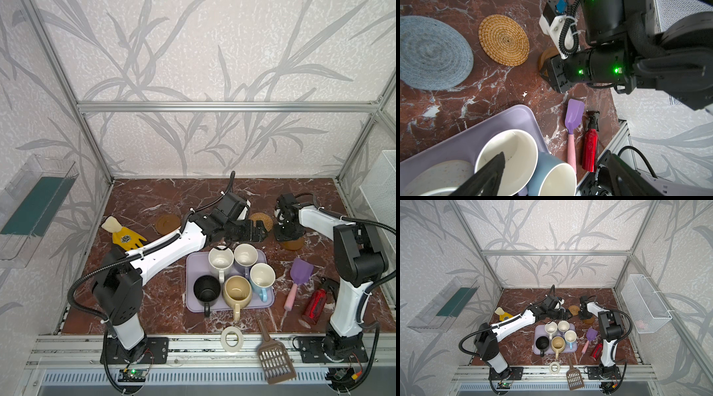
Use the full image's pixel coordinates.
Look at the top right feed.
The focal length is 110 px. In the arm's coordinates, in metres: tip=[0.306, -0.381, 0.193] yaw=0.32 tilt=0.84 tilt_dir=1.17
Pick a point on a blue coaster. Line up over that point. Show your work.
Blue coaster: pixel (432, 52)
Going straight down, the gripper lands at: (504, 132)
Error right in the picture ≈ -0.117 m
Error up in the picture ≈ 0.128 m
Picture right, in the arm's axes = (cos(yaw), sin(yaw)) = (cos(0.32), sin(0.32)) = (0.949, 0.315)
Picture up, in the arm's axes = (-sin(yaw), cos(yaw)) = (-0.315, 0.949)
Move = error right × picture right + error up × picture up = -0.117 × (0.949, 0.315) + 0.128 × (-0.315, 0.949) = (-0.151, 0.085) m
Goal = tip + move = (0.306, -0.381) + (-0.151, 0.085) = (0.155, -0.296) m
Length of the move = √((-0.151)² + 0.085²) = 0.173 m
Lined up already (within 0.02 m)? 0.173 ≥ 0.02, so no
